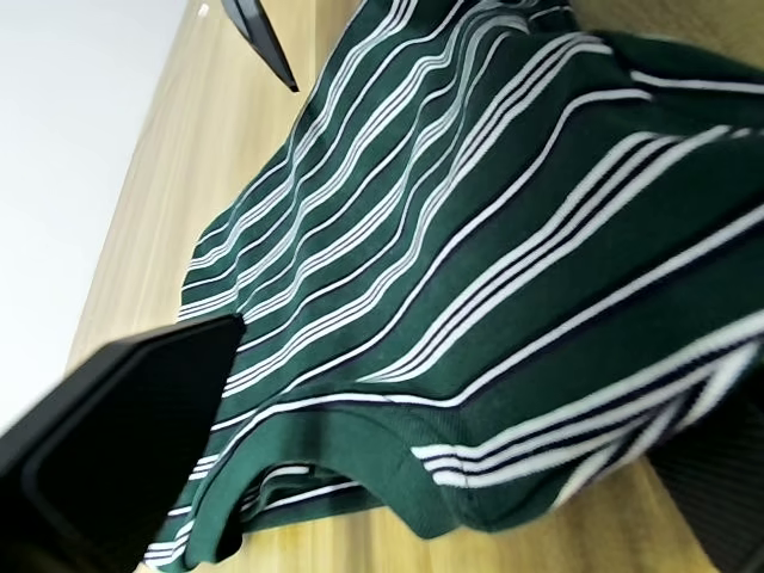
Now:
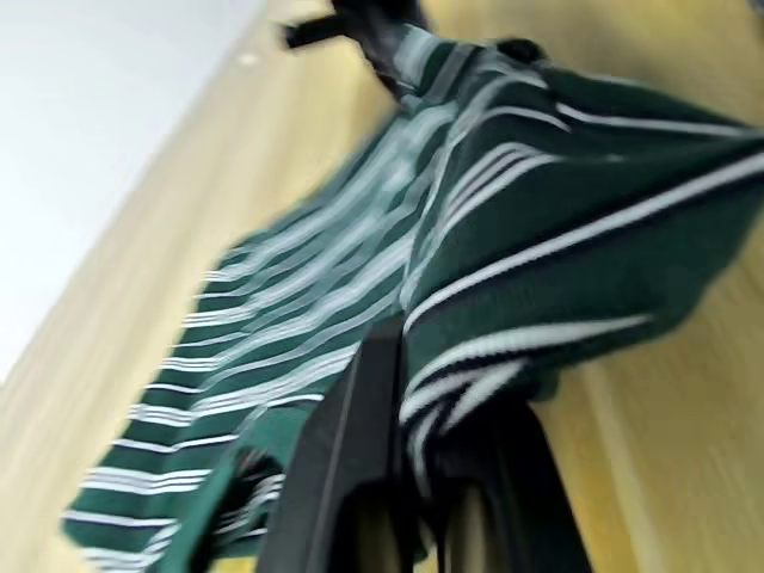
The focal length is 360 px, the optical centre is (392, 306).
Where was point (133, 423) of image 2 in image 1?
hidden
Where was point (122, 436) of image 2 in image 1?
hidden
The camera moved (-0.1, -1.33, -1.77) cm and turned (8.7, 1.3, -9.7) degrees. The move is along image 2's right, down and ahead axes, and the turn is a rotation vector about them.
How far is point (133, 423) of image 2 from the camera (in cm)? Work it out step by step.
Match in image 1: hidden, so can't triangulate
Estimated depth ~ 22.8 cm
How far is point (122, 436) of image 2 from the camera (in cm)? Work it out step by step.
Match in image 1: hidden, so can't triangulate
Estimated depth ~ 22.4 cm
